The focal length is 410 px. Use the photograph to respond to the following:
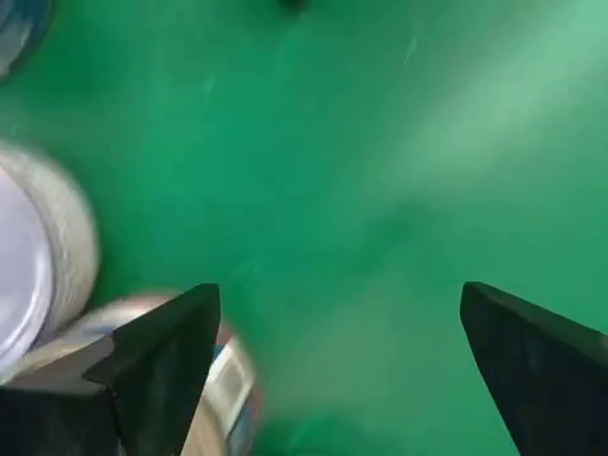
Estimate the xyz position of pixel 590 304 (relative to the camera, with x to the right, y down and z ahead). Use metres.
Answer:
(0.107, 0.029, 0.150)

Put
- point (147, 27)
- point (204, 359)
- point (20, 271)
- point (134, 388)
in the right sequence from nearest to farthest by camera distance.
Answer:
point (134, 388) < point (204, 359) < point (20, 271) < point (147, 27)

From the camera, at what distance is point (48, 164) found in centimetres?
15.2

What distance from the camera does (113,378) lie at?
60 mm

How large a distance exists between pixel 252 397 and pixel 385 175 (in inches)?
3.96

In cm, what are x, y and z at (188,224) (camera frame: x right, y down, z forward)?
(-4.4, -0.1, 15.7)

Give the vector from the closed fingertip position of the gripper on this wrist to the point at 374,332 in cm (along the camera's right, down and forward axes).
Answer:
(1.6, 2.0, 4.7)

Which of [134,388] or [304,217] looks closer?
[134,388]

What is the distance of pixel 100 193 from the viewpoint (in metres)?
0.157

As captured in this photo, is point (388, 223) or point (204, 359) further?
point (388, 223)

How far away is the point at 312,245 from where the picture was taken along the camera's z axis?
15.4 cm

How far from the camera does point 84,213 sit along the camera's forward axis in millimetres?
151

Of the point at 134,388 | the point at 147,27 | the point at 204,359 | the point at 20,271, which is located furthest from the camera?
the point at 147,27

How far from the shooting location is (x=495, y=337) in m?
0.089

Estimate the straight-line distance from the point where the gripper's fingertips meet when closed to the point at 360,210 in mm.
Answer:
51

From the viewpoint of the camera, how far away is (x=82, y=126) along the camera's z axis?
0.155m

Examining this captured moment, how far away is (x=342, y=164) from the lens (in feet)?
0.494

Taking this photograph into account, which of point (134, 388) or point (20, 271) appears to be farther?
point (20, 271)

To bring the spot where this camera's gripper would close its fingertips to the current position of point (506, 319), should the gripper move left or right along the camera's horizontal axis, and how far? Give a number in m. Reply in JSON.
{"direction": "right", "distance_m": 0.031}

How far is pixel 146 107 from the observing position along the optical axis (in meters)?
0.153

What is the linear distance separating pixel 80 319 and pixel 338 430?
108 millimetres

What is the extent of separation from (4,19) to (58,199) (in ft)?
0.196

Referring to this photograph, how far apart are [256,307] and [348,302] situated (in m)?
0.036

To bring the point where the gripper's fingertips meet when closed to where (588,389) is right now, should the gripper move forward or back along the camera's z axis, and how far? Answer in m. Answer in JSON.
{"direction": "back", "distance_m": 0.045}

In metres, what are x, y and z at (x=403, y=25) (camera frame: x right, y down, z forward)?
(0.035, -0.071, 0.144)

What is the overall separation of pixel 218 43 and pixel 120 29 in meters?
0.037

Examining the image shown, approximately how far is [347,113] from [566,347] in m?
0.106
